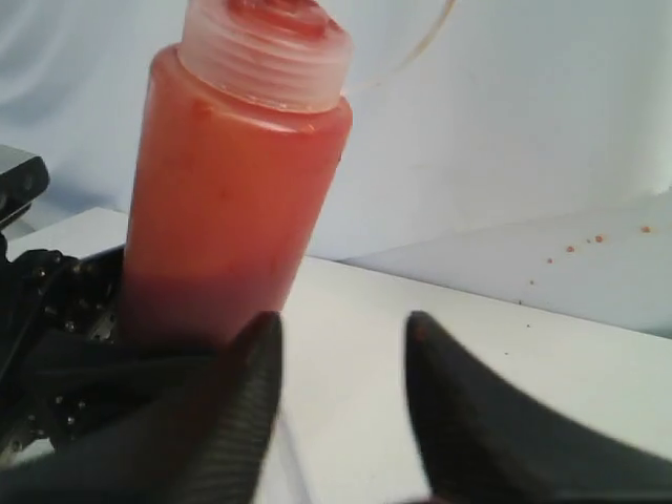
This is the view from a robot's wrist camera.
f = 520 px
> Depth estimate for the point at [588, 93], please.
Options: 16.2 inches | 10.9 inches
16.2 inches
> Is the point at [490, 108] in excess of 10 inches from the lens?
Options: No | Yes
Yes
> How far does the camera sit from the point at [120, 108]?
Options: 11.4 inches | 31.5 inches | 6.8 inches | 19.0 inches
31.5 inches
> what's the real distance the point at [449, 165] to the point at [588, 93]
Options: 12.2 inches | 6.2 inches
6.2 inches
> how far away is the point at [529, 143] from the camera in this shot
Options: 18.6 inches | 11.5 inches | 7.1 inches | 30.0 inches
18.6 inches
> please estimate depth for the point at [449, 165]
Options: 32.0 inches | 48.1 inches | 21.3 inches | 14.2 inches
21.3 inches
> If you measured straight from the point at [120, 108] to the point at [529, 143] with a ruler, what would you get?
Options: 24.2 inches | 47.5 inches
24.2 inches
